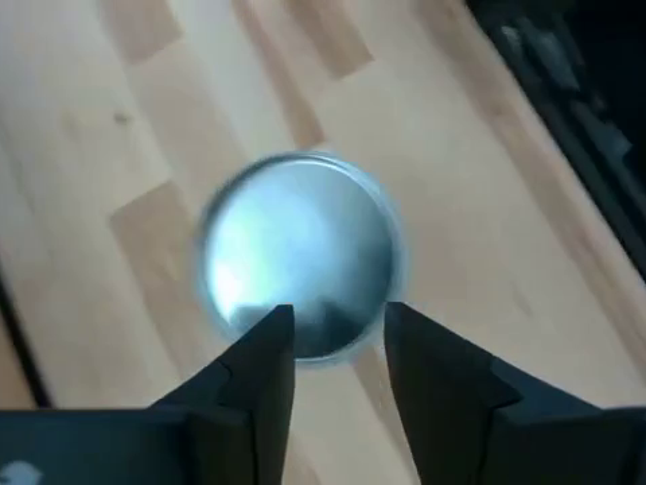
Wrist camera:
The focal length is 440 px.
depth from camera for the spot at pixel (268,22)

9.9 in

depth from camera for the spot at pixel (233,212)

5.6 in

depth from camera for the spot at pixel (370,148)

9.3 in

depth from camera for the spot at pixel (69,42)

10.4 in

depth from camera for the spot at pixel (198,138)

9.8 in

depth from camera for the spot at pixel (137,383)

9.4 in

